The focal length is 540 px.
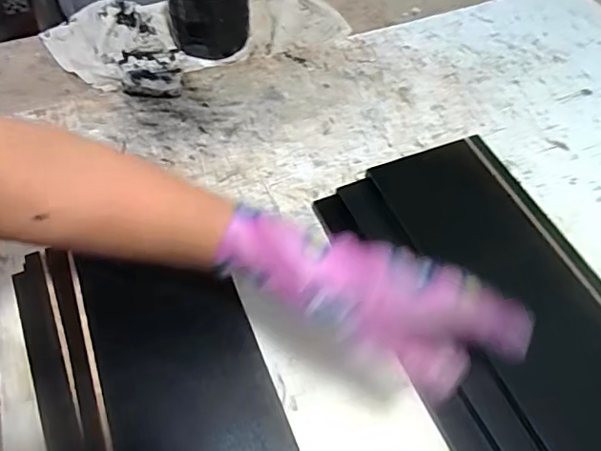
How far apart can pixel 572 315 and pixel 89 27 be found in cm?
65.3

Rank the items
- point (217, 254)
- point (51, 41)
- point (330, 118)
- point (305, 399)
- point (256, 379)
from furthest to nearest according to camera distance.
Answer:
point (51, 41), point (330, 118), point (305, 399), point (256, 379), point (217, 254)

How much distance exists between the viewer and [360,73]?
68.1 cm

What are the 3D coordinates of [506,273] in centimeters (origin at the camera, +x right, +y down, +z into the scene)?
(18.1, 4.1, 50.7)

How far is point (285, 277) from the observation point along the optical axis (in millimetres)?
329

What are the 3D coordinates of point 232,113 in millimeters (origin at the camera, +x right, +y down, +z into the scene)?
(-83, -133, 628)

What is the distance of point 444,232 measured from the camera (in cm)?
52.9

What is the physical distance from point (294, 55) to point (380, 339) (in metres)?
0.468

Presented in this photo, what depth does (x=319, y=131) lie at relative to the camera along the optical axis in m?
0.622

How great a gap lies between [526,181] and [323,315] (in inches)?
14.35

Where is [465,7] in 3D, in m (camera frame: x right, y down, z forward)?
(0.227, -0.308, 0.768)

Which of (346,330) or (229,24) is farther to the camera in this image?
(229,24)

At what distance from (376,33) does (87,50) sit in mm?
389

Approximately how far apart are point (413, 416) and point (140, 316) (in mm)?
233

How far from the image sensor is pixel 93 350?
387 millimetres

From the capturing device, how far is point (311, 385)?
0.463 m

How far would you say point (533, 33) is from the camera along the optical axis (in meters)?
0.733

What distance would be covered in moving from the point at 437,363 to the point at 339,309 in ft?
0.209

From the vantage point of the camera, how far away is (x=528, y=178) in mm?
602

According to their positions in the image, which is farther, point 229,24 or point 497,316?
point 229,24

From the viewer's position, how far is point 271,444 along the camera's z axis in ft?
1.179

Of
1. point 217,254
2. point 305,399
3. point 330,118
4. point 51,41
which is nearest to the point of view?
point 217,254

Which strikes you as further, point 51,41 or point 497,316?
point 51,41
